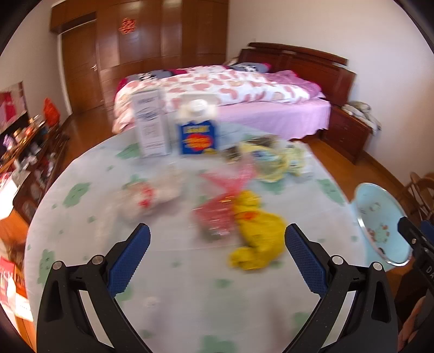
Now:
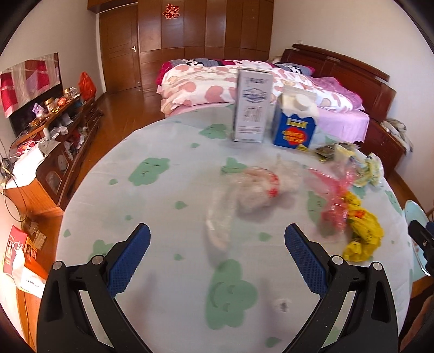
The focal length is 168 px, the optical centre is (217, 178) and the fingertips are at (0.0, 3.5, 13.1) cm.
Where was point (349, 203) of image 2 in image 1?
[237, 205]
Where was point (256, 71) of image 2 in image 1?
[146, 92]
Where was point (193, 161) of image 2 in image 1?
[106, 181]
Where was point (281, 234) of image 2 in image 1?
[158, 239]
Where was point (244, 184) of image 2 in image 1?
[124, 199]
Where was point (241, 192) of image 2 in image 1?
[122, 206]
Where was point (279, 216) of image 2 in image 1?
[160, 223]
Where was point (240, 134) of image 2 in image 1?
[146, 150]
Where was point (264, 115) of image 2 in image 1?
[162, 129]
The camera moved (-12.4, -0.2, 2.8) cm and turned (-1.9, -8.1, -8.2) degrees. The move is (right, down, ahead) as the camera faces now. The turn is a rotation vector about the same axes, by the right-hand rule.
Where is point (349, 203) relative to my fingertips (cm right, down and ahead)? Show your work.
In image 1: (237, 205)
Lens distortion: too large to triangulate
Depth by eye ≈ 16.9 cm
Right of the camera ≈ 17.4 cm
Down from the camera ≈ 3.3 cm
Offset = (right, down, depth) − fingertips = (17.4, 3.3, 16.9) − (0.0, 3.5, 13.1) = (17.4, -0.2, 3.8) cm
Between the fingers? no
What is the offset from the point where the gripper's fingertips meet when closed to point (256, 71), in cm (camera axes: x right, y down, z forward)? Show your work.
In image 1: (146, 92)
Lens distortion: too large to triangulate
Depth by eye ≈ 21.4 cm
Right of the camera ≈ 5.9 cm
Down from the camera ≈ -16.4 cm
Offset = (right, down, depth) − fingertips = (5.9, -16.4, 21.4) − (0.0, 3.5, 13.1) = (5.9, -19.9, 8.3) cm
Between the fingers? no
